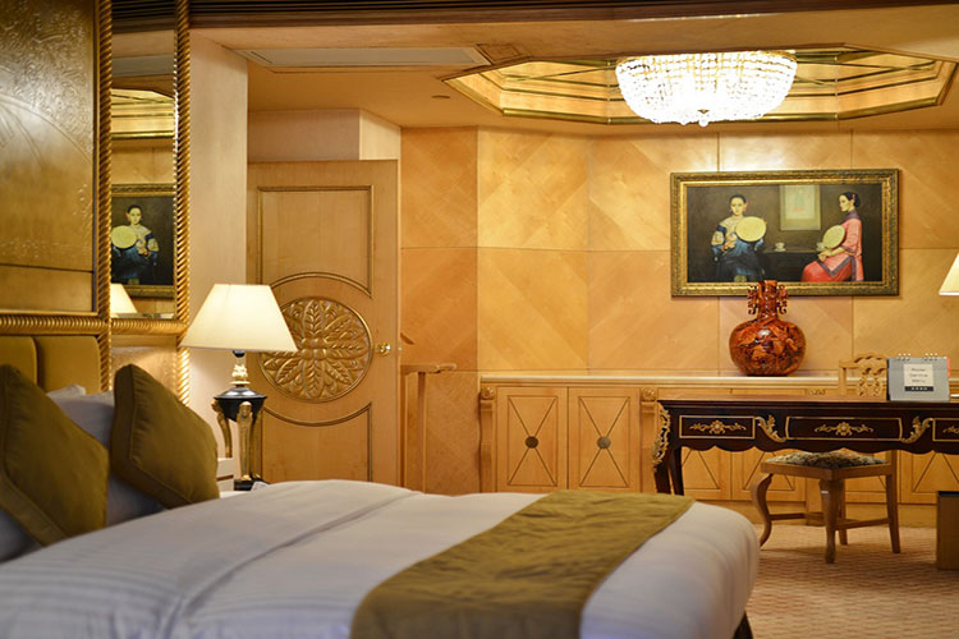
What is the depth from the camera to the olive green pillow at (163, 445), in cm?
385.2
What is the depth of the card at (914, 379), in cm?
612.7
